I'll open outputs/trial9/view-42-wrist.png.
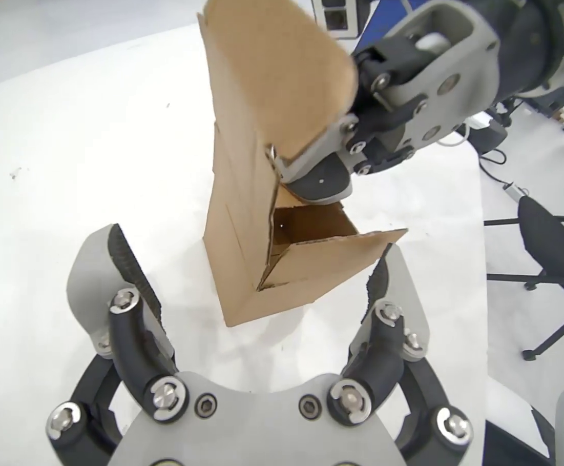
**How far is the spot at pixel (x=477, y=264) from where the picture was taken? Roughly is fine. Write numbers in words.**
Three hundred thirty-two millimetres.

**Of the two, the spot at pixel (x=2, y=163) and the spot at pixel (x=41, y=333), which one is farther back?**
The spot at pixel (x=2, y=163).

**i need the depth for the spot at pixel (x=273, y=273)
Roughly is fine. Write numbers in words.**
One hundred five millimetres.

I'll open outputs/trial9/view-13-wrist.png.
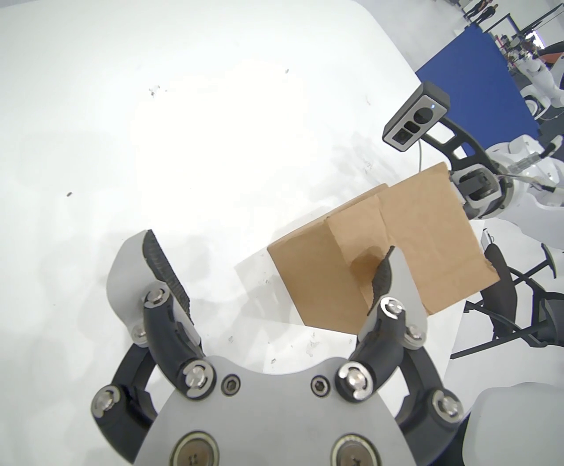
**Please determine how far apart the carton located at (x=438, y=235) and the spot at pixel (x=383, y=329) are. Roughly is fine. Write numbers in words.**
Ninety-one millimetres.

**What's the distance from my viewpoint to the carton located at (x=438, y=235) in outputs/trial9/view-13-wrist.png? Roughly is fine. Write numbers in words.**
One hundred twenty-nine millimetres.

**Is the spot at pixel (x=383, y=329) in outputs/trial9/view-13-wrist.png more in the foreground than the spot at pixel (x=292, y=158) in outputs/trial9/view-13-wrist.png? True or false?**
True.

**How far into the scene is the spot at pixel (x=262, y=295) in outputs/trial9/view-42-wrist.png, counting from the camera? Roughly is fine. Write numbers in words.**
One hundred twenty-seven millimetres.

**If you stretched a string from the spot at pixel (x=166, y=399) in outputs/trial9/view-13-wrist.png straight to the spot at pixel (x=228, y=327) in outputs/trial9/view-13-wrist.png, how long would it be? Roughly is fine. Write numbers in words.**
Fifty-nine millimetres.

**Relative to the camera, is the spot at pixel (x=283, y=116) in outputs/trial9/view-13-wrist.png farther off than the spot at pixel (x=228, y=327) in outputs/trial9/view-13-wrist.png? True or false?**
True.

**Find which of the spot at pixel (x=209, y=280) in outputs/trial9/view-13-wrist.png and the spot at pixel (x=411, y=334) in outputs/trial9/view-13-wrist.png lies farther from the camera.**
The spot at pixel (x=209, y=280) in outputs/trial9/view-13-wrist.png.

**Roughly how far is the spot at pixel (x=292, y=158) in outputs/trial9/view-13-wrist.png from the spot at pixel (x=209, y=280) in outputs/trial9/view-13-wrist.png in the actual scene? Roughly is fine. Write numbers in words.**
One hundred fifty-seven millimetres.

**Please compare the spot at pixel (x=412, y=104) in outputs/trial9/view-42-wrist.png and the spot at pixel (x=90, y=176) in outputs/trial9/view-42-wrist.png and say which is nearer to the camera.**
The spot at pixel (x=412, y=104) in outputs/trial9/view-42-wrist.png.

